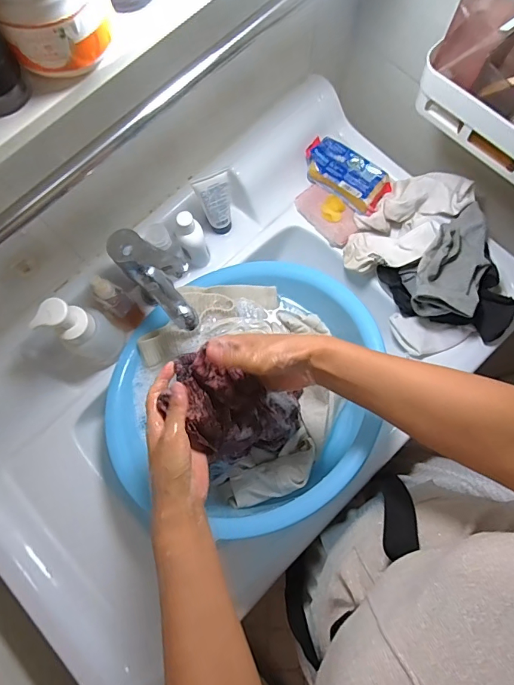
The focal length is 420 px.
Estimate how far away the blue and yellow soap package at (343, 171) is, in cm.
65.0
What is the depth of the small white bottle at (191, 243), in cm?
61.2
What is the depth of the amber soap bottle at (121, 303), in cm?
56.8
